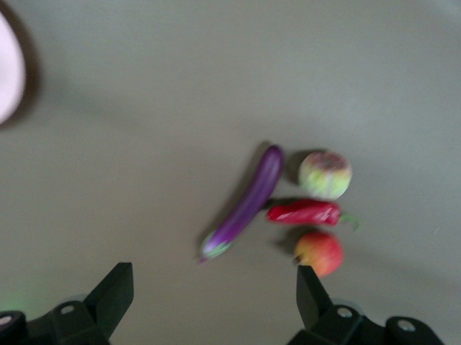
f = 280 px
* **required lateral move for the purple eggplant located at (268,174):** right
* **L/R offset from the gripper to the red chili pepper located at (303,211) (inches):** right by 5
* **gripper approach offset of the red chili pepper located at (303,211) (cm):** 29
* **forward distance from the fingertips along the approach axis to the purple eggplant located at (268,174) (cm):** 26
